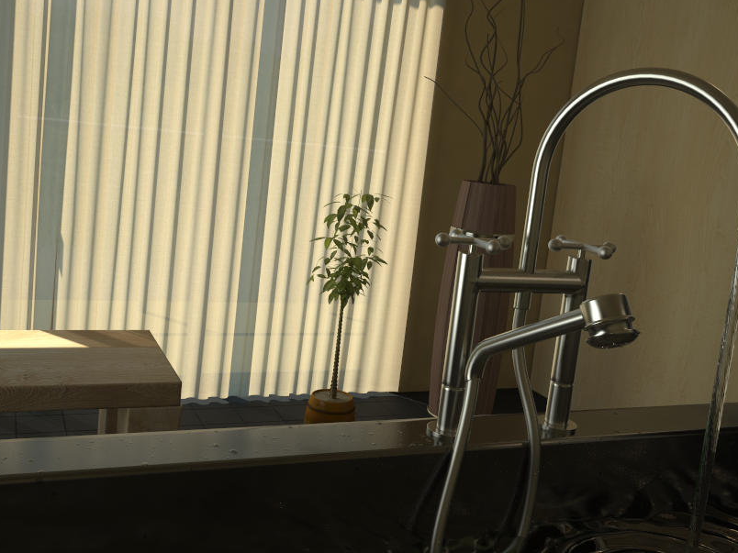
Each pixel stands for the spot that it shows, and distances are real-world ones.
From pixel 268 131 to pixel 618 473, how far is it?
221 cm

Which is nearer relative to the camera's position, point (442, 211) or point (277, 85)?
point (277, 85)

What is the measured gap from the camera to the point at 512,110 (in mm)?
3497

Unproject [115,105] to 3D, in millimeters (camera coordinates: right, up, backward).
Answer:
(-885, 599, -2792)

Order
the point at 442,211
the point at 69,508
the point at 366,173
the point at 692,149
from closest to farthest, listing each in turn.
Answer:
the point at 69,508 → the point at 692,149 → the point at 366,173 → the point at 442,211

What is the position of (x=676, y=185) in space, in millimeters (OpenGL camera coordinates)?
(1143, 338, -3043)

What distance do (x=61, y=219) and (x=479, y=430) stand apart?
2171 millimetres

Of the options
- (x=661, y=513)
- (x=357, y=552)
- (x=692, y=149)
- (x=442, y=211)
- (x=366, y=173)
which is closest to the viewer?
(x=357, y=552)

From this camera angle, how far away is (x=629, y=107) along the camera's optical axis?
3.27 m

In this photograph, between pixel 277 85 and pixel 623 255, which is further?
pixel 623 255

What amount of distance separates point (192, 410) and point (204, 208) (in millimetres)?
757

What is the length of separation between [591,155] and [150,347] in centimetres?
205

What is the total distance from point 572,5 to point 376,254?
1.39 metres

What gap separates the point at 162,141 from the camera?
287cm

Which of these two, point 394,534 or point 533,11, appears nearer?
point 394,534

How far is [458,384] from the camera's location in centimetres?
99

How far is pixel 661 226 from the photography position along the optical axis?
3.11m

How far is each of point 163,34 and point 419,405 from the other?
178cm

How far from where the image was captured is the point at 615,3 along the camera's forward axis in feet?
11.0

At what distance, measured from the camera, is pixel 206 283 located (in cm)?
305

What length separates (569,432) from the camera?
106 cm

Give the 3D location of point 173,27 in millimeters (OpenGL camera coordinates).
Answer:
(-687, 875, -2801)

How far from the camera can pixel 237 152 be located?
9.87 ft
